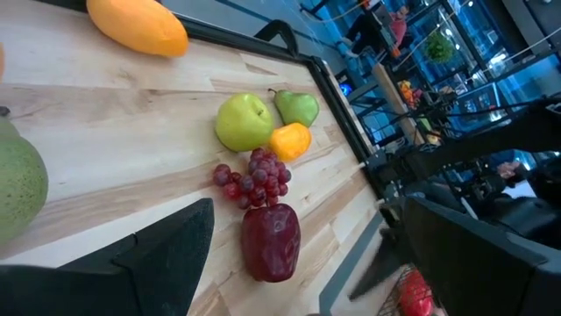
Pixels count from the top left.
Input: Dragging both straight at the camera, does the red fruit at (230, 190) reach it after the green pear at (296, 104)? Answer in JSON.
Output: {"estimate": "no"}
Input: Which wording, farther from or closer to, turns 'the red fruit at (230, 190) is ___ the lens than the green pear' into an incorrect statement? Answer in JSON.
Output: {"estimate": "farther from"}
